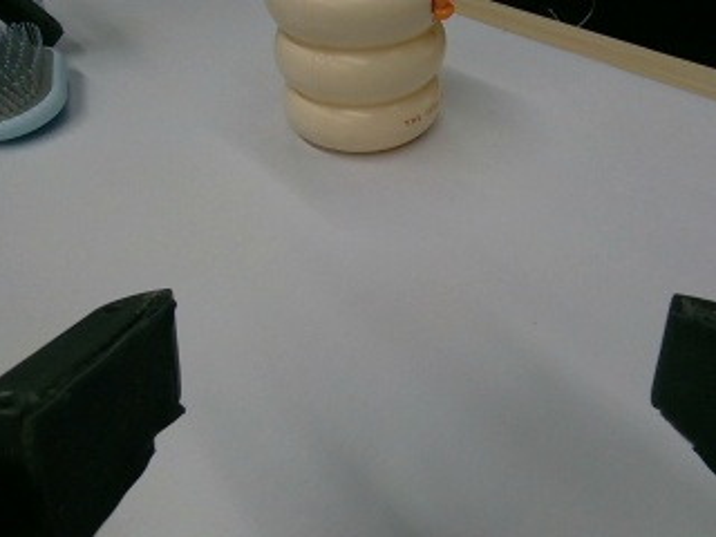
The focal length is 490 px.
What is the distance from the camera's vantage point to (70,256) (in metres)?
0.259

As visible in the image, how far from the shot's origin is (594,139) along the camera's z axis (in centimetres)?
30.2

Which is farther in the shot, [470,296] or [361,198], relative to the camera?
[361,198]

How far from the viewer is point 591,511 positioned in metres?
0.160

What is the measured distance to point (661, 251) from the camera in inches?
9.27

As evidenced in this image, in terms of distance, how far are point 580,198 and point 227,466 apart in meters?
0.222

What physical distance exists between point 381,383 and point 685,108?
0.947 feet

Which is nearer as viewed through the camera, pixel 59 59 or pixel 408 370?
pixel 408 370

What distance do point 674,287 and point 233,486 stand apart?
0.207m

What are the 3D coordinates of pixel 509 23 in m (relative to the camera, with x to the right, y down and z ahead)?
(0.150, -0.243, 0.477)

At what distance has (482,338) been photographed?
0.208m

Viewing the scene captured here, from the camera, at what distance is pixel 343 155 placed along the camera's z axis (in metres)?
0.305

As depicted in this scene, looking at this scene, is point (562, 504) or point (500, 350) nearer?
point (562, 504)

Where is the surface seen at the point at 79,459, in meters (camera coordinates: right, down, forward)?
(-0.035, 0.024, 0.062)

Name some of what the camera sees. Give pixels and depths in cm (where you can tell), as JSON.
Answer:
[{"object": "cream rings", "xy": [363, 83]}, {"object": "brush", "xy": [5, 81], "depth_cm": 34.6}]

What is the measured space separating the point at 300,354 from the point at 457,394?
2.66 inches

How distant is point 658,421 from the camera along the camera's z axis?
7.03 inches

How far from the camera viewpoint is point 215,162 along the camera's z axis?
308 mm
